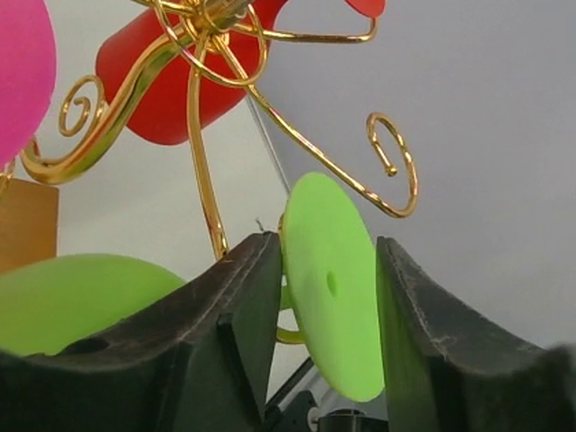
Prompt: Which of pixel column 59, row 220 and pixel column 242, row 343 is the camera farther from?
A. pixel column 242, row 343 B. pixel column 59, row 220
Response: B.

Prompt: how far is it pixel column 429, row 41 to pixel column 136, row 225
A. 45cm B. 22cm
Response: A.

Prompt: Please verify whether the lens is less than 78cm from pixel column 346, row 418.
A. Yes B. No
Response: A.

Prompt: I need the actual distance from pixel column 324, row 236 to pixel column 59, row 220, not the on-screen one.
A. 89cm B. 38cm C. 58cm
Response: B.

